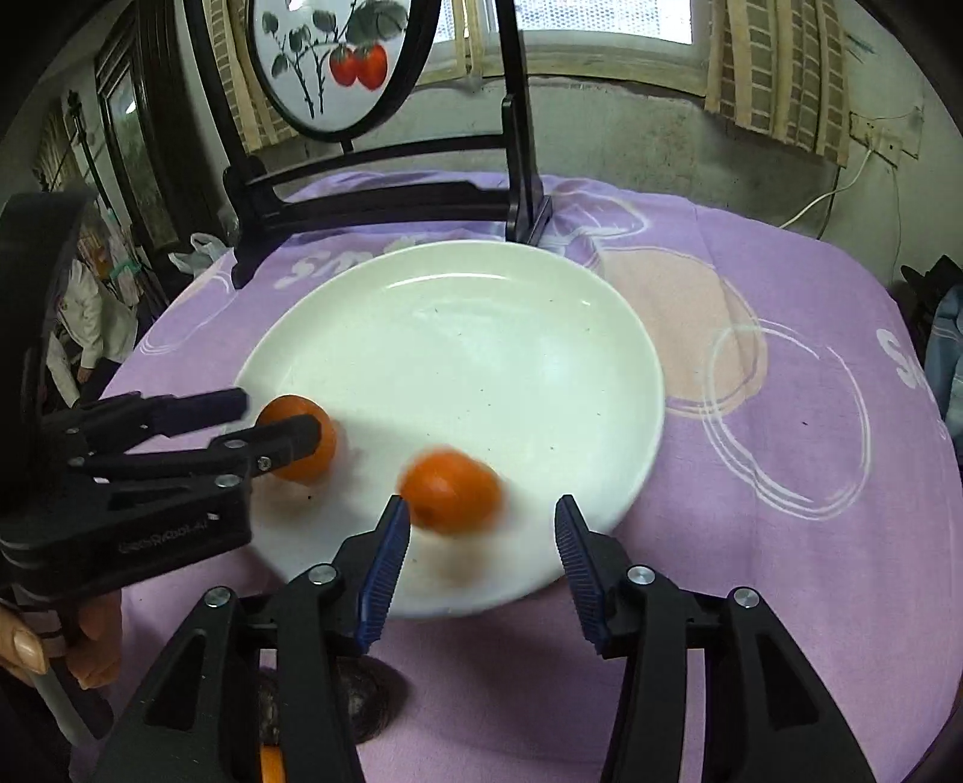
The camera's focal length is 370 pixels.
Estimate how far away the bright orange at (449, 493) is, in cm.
15.3
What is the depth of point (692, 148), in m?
0.595
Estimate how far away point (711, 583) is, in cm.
13.5
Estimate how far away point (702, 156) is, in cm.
60.1
